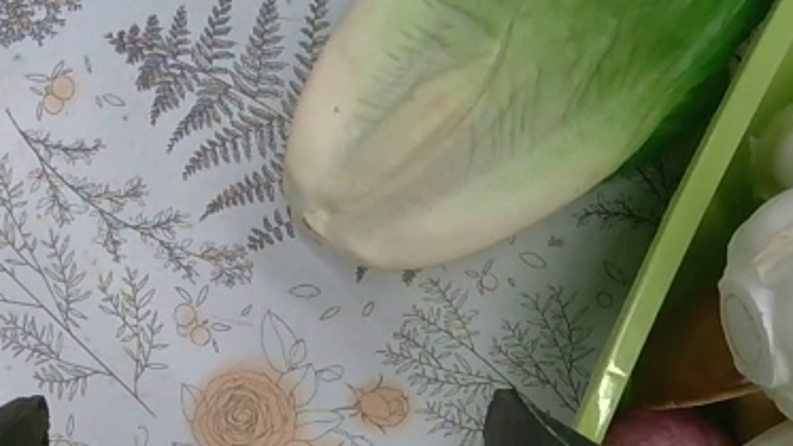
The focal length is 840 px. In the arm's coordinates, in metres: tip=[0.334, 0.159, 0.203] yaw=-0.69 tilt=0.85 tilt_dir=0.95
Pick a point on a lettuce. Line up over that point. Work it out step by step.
Lettuce: pixel (551, 3)
Going straight down, the gripper lands at: (311, 344)
Offset right in the picture ≈ 0.069 m
Offset up in the picture ≈ 0.101 m
Picture right, in the arm's axes = (cos(yaw), sin(yaw)) = (cos(-0.69), sin(-0.69)) = (0.771, -0.637)
Picture up, in the arm's axes = (-sin(yaw), cos(yaw)) = (0.637, 0.771)
Move = offset right × picture right + offset up × picture up = 0.069 × (0.771, -0.637) + 0.101 × (0.637, 0.771) = (0.118, 0.034) m
Goal = tip + move = (0.334, 0.159) + (0.118, 0.034) = (0.452, 0.193) m
Length of the move = √(0.118² + 0.034²) = 0.123 m
Lined up before moving (within 0.02 m)? 0.123 ≥ 0.02, so no
